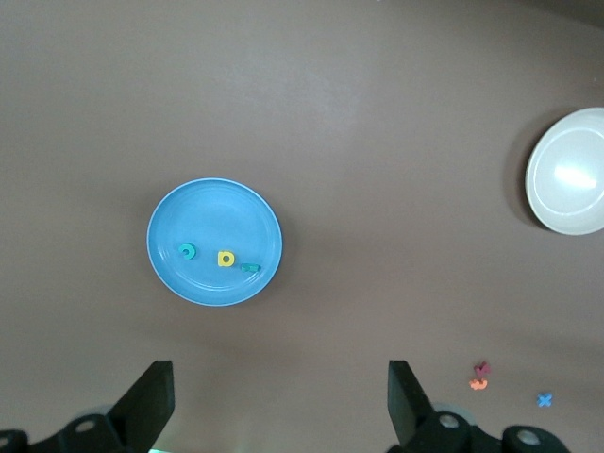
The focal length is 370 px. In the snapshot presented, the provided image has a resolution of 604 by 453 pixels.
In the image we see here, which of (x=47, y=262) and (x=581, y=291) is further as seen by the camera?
(x=581, y=291)

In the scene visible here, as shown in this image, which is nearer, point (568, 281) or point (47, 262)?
point (47, 262)

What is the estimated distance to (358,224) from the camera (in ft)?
1.907

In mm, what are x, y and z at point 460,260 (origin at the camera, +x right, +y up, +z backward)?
(260, -51, -611)

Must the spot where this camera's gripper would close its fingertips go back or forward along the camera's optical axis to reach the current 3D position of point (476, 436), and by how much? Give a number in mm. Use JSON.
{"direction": "back", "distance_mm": 63}

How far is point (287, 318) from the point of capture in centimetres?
61.0

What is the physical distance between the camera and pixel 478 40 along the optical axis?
1.736 ft

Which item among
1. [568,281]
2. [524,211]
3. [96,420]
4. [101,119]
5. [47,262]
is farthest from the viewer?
[568,281]

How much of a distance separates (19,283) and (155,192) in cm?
25.8

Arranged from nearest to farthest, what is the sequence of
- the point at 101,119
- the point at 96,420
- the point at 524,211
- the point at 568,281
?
the point at 96,420 < the point at 101,119 < the point at 524,211 < the point at 568,281

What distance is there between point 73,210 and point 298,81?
0.383m

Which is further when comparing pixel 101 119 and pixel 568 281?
pixel 568 281

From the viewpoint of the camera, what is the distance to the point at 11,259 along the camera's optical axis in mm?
549

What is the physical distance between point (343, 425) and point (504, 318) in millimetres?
349

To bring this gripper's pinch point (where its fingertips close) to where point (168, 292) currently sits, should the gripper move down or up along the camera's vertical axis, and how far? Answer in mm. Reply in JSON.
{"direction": "down", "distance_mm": 36}

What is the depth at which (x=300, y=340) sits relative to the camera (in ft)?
2.038

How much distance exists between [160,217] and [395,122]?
0.377 m

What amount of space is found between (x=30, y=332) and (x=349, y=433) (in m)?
0.573

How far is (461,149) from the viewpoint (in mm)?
566

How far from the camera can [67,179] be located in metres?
0.529

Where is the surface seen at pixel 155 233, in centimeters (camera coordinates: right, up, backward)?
(-22.2, -0.4, -54.1)

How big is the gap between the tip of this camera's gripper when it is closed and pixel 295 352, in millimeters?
485

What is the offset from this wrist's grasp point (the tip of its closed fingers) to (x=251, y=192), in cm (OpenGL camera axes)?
(-6.7, 11.7, -36.8)

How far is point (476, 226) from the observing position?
1.966 feet

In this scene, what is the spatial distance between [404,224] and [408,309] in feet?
0.492

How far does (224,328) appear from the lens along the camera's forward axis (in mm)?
605

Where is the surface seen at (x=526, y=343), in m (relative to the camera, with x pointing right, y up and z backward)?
(0.404, -0.207, -0.662)
